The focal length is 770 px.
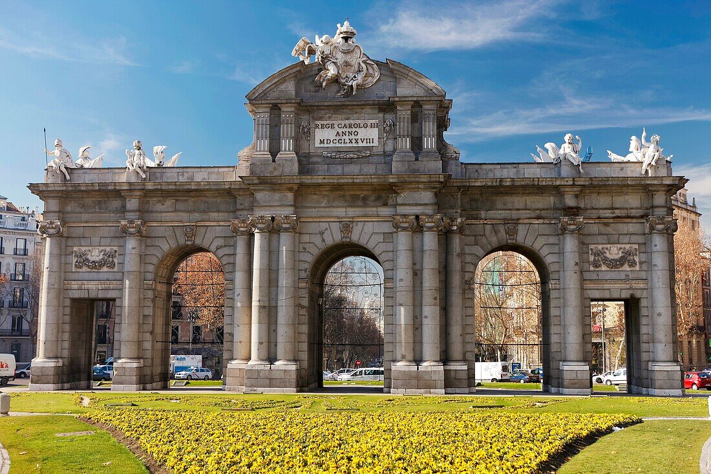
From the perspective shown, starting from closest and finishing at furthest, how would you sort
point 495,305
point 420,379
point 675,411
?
1. point 675,411
2. point 420,379
3. point 495,305

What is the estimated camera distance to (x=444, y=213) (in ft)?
135

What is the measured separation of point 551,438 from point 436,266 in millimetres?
18510

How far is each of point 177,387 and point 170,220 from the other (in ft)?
35.3

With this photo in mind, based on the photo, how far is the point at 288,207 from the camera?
135ft

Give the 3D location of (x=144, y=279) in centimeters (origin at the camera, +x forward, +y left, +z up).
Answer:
(4319, 1183, -239)

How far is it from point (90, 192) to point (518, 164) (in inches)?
942

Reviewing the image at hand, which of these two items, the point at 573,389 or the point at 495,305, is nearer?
the point at 573,389

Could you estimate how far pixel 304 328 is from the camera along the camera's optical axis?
136 feet

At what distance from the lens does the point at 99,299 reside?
43.8 m

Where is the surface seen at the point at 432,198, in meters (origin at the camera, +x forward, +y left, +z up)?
(40.25, -4.04, 1.99)

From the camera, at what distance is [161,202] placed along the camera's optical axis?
4344 cm

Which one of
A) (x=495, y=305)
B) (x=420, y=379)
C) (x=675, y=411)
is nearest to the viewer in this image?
(x=675, y=411)

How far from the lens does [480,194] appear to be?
42.0m

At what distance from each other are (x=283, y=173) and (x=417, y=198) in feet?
23.7

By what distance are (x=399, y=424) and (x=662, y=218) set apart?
76.3ft

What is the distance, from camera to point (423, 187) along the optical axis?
4016 cm

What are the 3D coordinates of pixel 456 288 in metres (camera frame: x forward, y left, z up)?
(40.94, -5.34, -2.71)

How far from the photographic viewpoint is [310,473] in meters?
17.5

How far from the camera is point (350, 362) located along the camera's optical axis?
78375 mm

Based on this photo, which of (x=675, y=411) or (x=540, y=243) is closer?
(x=675, y=411)

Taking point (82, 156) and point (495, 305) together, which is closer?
point (82, 156)

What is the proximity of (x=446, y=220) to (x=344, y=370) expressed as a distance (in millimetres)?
31611
